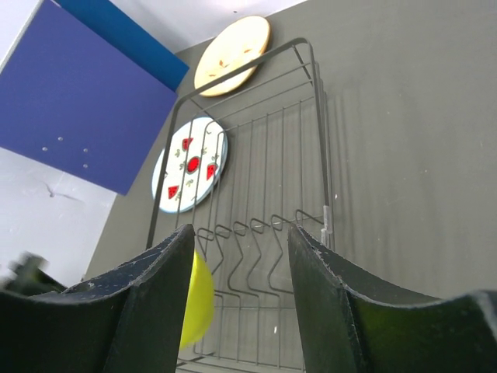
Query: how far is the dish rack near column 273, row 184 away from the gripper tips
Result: It's 0.324 meters.
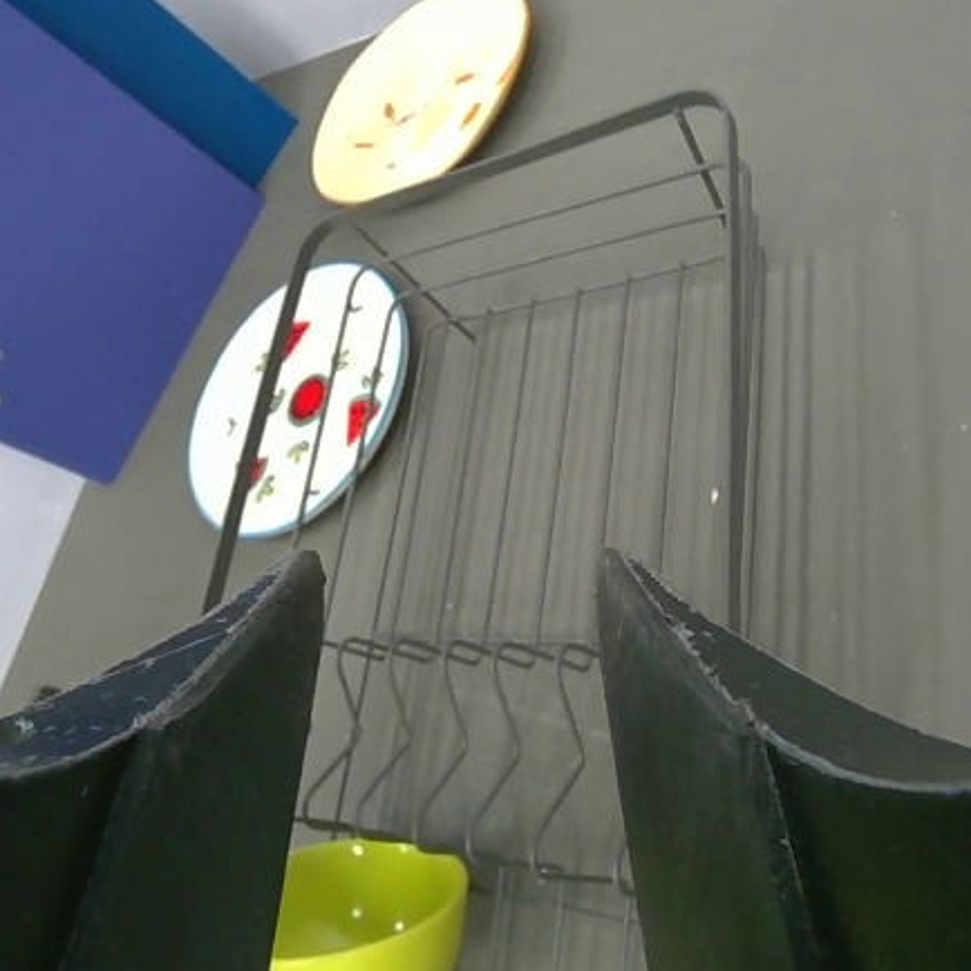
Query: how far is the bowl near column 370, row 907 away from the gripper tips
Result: It's 0.300 meters.
